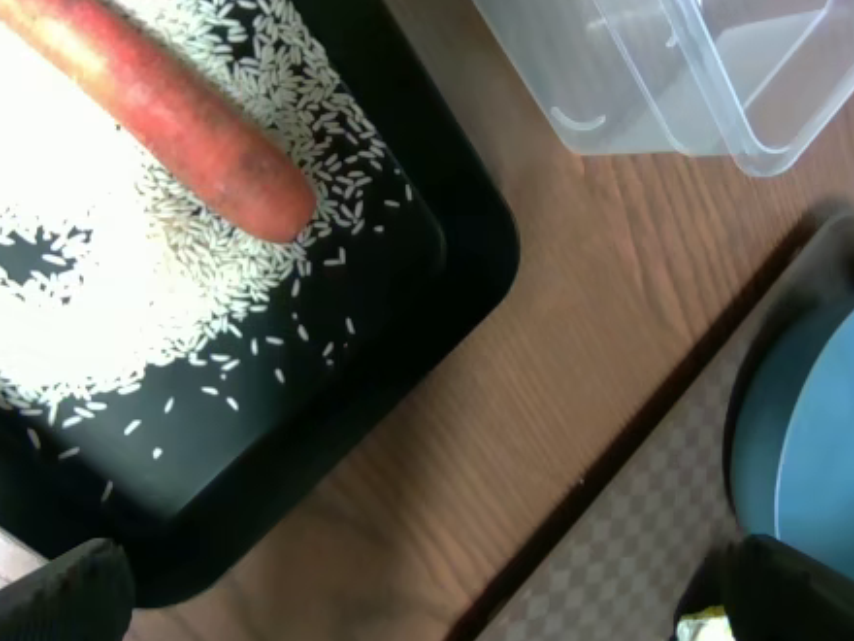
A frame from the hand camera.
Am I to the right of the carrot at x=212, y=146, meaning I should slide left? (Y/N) Y
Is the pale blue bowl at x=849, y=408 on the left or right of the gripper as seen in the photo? Right
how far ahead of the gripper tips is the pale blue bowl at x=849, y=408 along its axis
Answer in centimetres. 29.9 centimetres
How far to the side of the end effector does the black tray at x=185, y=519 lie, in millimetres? Left by 90 millimetres
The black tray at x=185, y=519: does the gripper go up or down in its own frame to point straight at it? Down
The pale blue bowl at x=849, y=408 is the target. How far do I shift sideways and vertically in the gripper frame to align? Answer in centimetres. Right by 28.9 centimetres, down by 15.4 centimetres
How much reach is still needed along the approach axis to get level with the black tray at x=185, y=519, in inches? 4.3 inches
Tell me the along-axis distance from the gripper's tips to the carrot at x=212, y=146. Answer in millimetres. 126 millimetres
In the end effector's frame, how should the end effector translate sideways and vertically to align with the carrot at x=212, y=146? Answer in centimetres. Left by 6.5 centimetres, up by 4.4 centimetres
